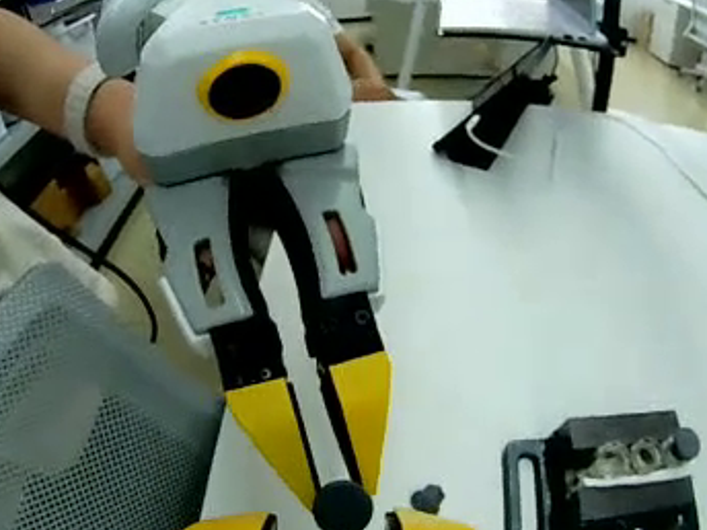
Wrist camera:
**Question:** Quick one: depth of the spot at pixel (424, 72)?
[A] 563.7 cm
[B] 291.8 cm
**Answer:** B

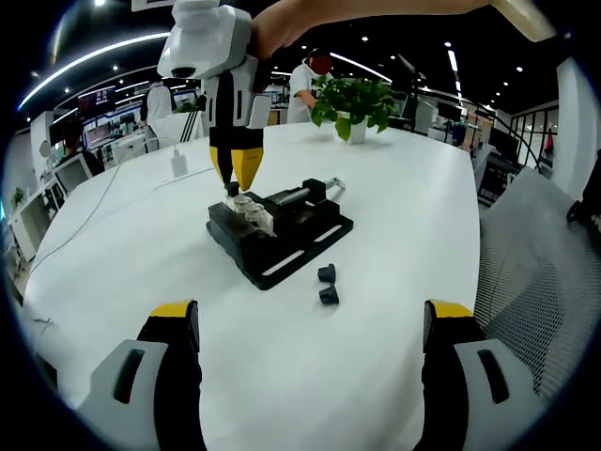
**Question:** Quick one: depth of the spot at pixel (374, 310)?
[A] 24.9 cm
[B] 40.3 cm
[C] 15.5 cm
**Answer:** C

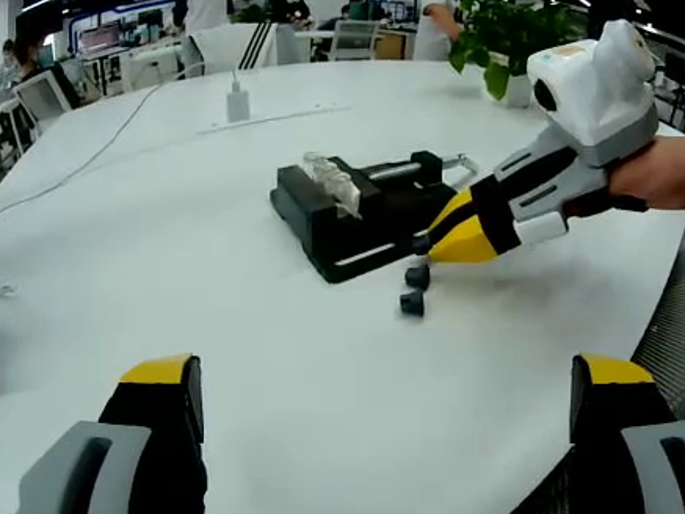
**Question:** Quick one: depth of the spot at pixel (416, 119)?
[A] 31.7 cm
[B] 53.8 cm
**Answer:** B

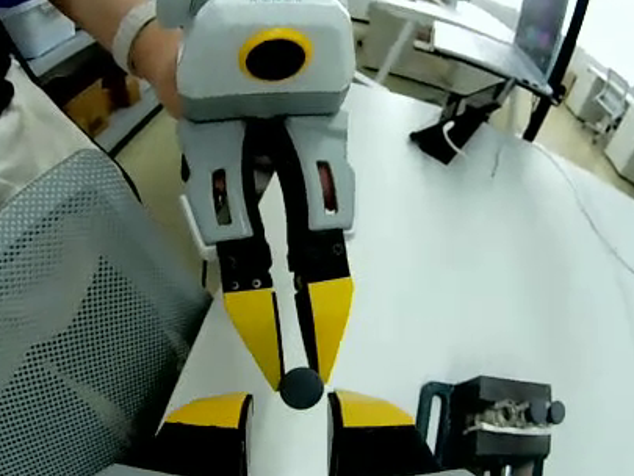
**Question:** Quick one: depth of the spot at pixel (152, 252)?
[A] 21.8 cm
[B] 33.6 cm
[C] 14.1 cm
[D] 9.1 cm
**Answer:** A

